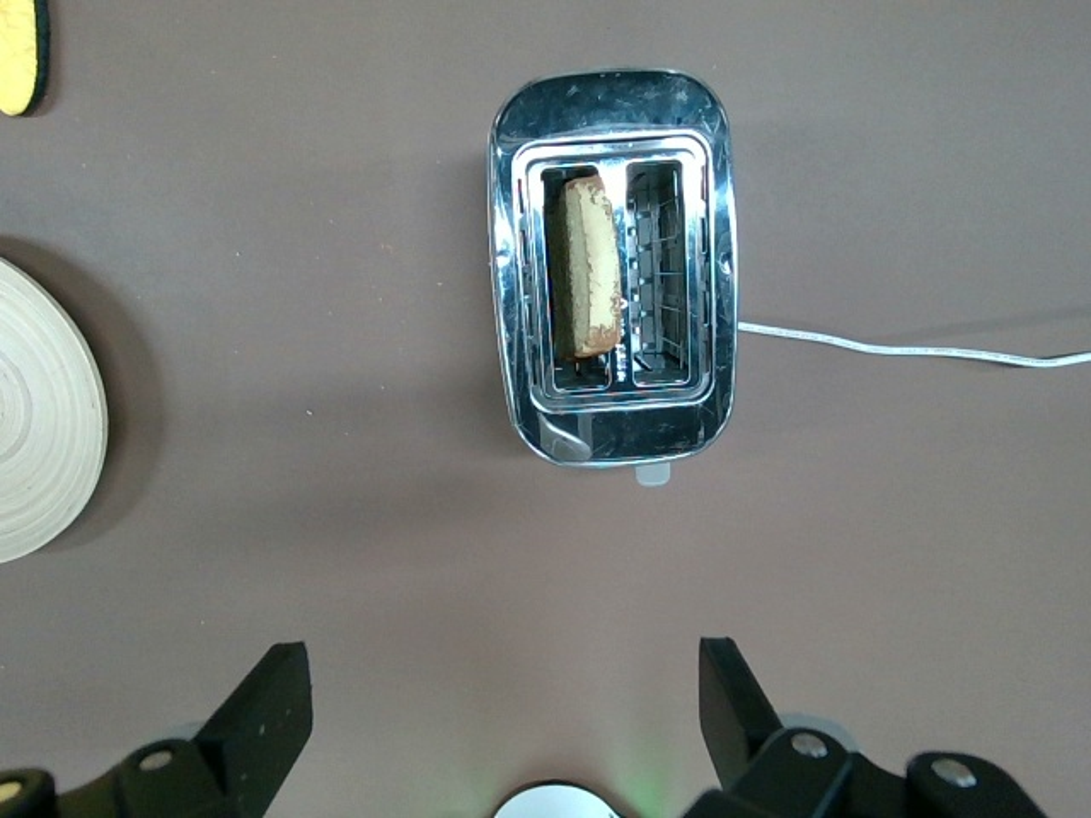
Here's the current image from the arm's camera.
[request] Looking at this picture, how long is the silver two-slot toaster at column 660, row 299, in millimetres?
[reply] 244 mm
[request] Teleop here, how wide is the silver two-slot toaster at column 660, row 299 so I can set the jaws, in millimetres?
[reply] 155 mm
